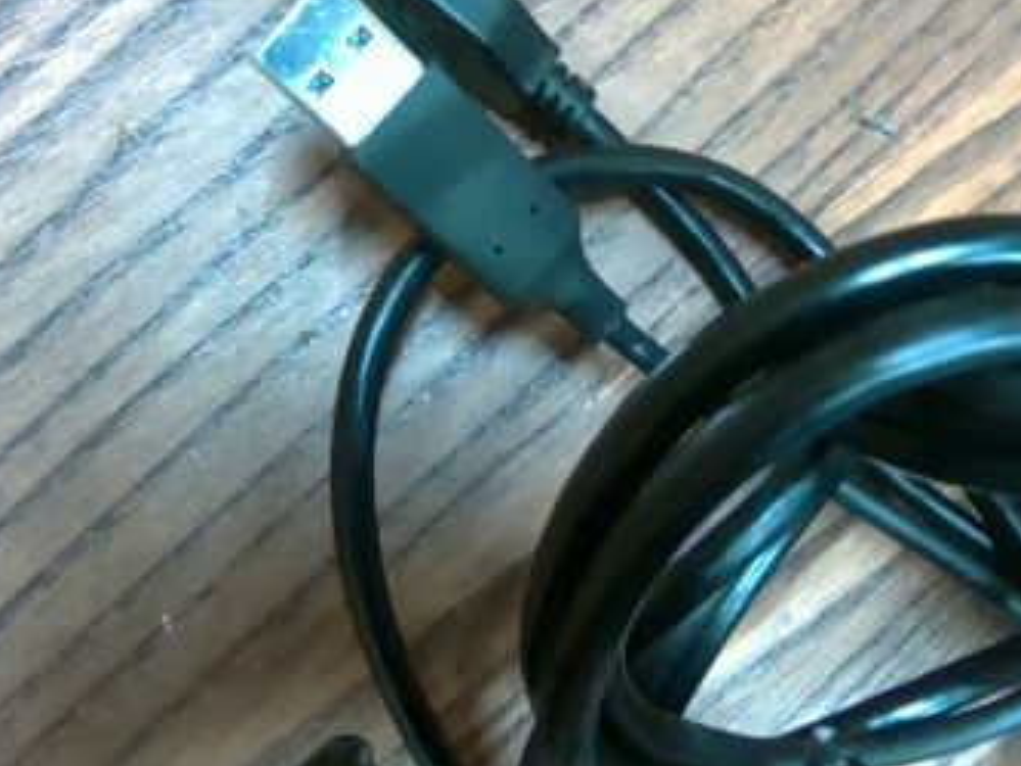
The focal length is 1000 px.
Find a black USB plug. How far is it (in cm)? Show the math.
Location: (415, 133)
Edge pixels: (286, 16), (616, 323)
Span in the image = sqrt((616 - 286)**2 + (323 - 16)**2) = 451 px
True span ~ 5.1 cm
Distance from the camera = focal length * true span / span in the image = 1000 * 5.1 / 451 = 11.3 cm
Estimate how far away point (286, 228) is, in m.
0.13
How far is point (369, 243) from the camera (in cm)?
13.0
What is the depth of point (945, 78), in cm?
14.9
